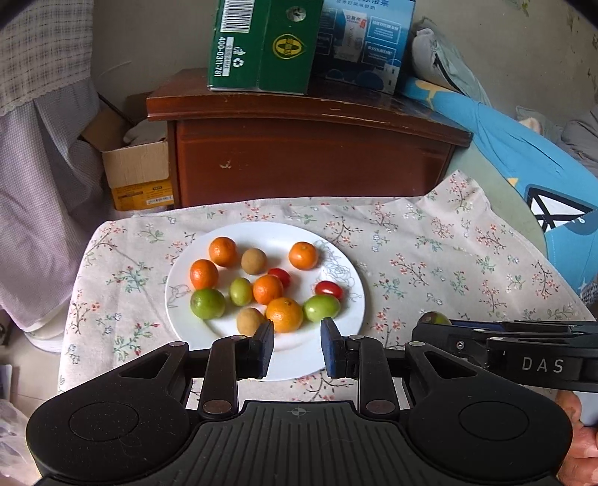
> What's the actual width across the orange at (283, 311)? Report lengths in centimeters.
roughly 3.4cm
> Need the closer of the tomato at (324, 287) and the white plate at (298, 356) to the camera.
the white plate
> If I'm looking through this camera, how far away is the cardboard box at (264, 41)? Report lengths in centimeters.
roughly 23.4cm
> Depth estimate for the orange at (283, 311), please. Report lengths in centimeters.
roughly 24.5cm
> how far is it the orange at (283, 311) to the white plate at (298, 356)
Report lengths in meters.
roughly 0.043m
